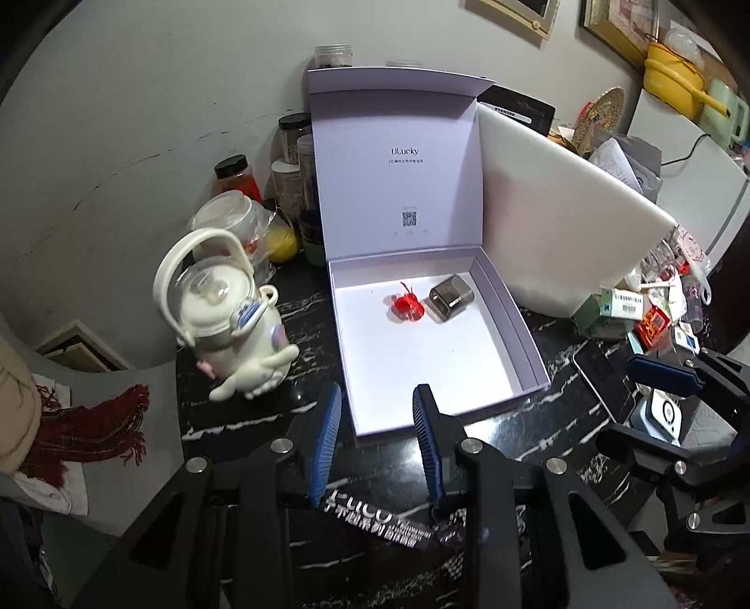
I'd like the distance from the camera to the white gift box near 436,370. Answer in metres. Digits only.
0.34

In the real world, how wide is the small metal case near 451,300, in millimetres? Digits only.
56

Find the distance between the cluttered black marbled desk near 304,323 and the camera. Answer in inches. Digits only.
15

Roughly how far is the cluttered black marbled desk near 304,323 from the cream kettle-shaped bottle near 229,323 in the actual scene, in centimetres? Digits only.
17

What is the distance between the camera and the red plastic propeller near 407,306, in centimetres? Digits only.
37

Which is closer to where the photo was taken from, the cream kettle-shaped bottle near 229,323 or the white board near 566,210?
cream kettle-shaped bottle

